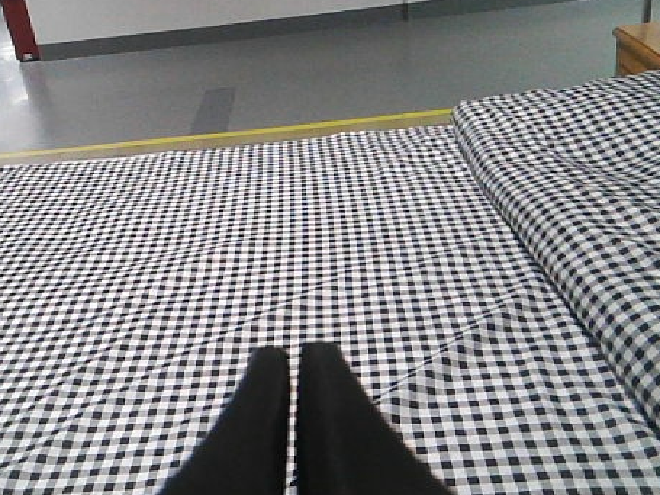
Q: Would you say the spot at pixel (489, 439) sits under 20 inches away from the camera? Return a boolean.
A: false
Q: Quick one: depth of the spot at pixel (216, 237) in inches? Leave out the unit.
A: 44.9
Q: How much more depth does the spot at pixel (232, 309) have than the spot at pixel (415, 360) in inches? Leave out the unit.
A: 5.2
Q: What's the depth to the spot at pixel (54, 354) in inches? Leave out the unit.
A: 35.1
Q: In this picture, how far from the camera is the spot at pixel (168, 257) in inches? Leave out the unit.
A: 43.1
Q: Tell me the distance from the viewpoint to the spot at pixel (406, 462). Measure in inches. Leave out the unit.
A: 3.5
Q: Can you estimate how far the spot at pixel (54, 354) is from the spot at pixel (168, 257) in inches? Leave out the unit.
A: 10.0
